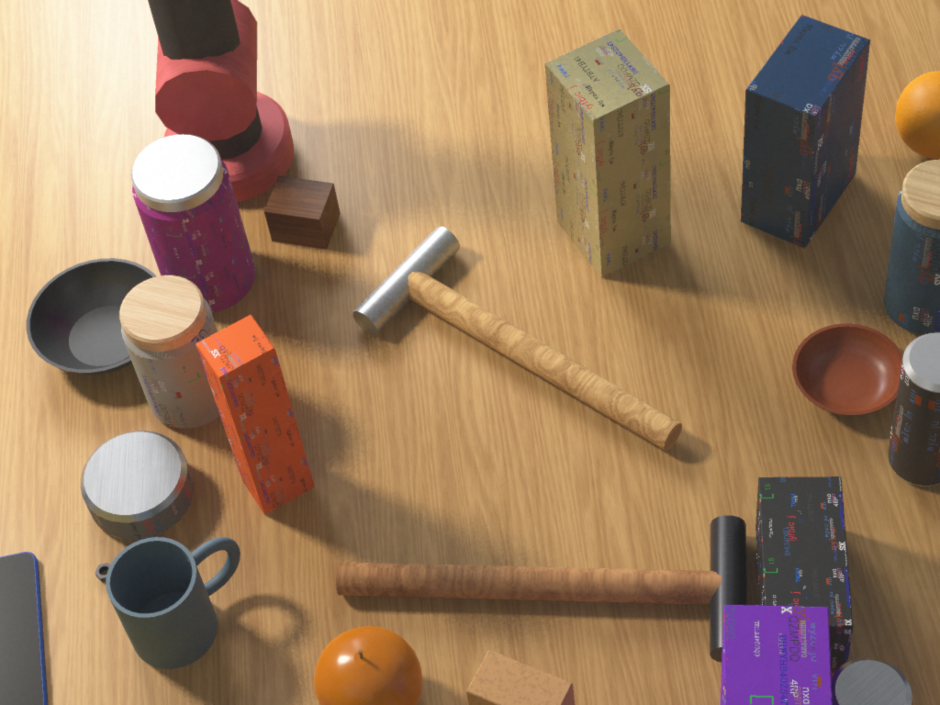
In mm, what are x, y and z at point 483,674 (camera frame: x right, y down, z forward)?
(9, 227, 1365)

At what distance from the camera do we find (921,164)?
148.4 centimetres

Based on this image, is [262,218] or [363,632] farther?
[262,218]

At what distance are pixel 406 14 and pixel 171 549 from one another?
64.2 cm

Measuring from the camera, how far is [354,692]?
1355 mm

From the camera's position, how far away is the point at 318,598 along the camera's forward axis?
1.477 meters

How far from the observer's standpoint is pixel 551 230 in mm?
1670

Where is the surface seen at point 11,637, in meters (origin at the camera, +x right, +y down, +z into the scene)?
(-0.348, 0.216, 1.471)

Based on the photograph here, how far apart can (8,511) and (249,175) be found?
0.363 meters

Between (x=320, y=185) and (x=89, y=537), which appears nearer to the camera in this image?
(x=89, y=537)

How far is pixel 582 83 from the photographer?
1501 millimetres

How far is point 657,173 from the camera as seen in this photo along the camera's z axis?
1.568 m

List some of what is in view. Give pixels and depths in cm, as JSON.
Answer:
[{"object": "hammer", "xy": [505, 338], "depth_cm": 157.7}]

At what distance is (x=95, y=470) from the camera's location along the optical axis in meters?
1.522

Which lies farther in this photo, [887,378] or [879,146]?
[879,146]

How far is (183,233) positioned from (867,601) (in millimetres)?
608

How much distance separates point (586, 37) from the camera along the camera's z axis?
1.803m

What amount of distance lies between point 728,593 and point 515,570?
0.159 meters
